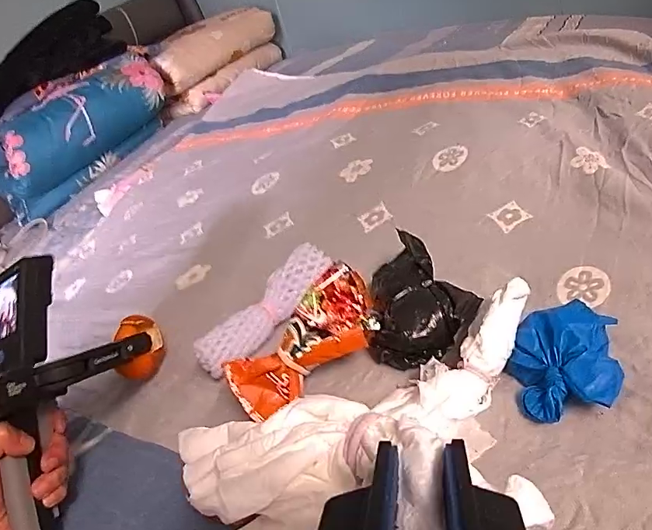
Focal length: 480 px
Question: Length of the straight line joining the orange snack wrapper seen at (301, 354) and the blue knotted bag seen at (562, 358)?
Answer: 17.3cm.

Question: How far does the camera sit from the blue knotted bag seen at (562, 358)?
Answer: 25.5cm.

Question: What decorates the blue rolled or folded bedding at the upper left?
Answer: Pink flowers

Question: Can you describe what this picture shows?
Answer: Several tied-up bundles and wrappers, in colours such as black, blue, orange, white and lilac, lie on a patterned sheet while a hand holds a device at the left and gripper jaws show at the bottom.

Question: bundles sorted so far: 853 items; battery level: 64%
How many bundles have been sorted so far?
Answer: 853 items

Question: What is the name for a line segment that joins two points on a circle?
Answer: A line segment joining two points on a circle is called a chord.

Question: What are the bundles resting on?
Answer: A bed with a patterned grey sheet

